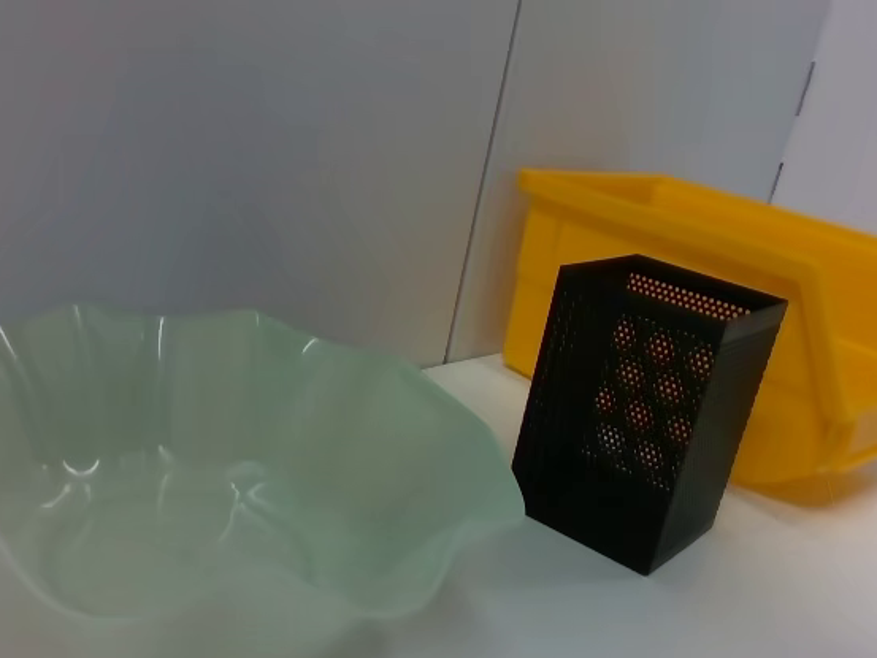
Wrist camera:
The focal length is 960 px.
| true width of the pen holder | 9 centimetres |
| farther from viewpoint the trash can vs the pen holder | the trash can |
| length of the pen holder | 13 centimetres |
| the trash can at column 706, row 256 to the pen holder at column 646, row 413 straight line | 13 centimetres |
